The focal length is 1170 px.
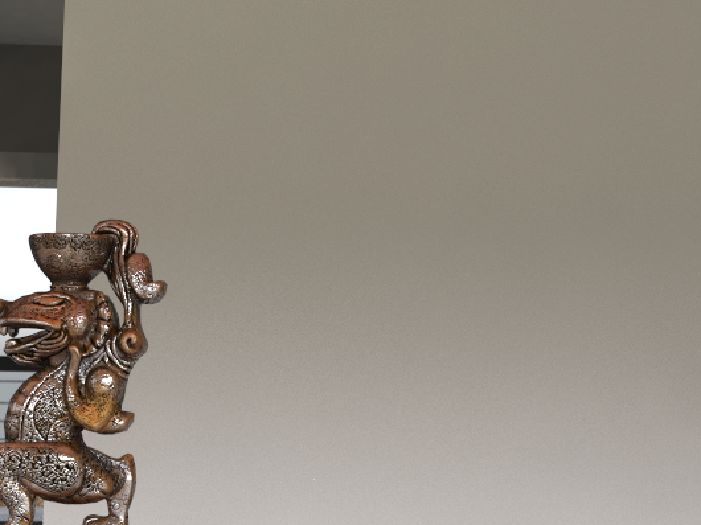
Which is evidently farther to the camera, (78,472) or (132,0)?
(132,0)

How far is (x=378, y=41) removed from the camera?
2869 millimetres

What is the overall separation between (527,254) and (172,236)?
852 mm

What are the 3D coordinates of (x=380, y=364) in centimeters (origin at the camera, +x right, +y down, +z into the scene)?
(7, 24, 279)

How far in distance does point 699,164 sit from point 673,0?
0.42 metres

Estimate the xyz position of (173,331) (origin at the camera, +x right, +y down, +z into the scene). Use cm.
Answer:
(-41, 16, 275)

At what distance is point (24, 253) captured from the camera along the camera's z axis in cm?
274

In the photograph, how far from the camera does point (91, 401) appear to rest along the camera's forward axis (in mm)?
1104

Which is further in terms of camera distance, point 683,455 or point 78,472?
point 683,455

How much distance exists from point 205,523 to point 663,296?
1222mm

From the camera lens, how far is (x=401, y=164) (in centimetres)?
284

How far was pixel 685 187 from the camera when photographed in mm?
2892

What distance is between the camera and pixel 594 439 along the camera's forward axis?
9.21 ft

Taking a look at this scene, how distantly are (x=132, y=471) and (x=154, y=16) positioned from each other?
74.0 inches

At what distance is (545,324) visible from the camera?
9.27 feet

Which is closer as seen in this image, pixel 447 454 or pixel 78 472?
pixel 78 472

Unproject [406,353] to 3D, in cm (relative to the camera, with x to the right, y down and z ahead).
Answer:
(13, 22, 279)

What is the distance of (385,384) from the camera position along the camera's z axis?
2.78 m

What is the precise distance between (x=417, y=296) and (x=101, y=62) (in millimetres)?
941

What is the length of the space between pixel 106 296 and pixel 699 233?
2.06 meters

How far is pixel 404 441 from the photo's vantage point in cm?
277
